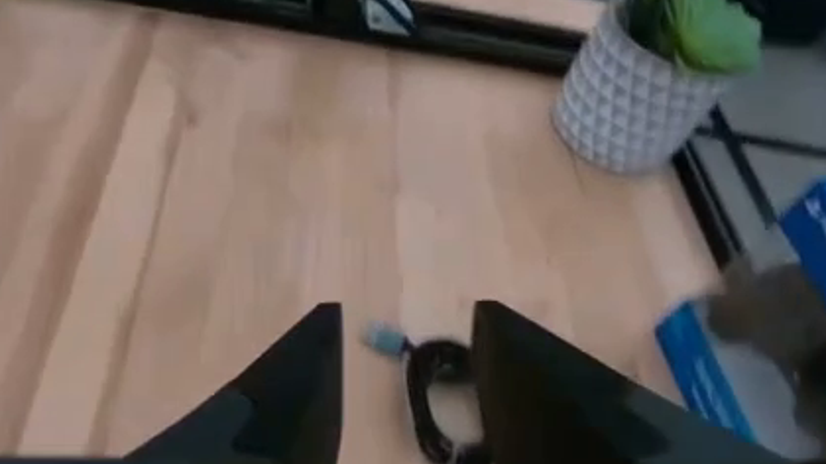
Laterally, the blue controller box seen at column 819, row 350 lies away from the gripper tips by 275 millimeters right.
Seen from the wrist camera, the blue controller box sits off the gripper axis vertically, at 150 millimeters down.
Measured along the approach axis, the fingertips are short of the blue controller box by 230 millimeters.
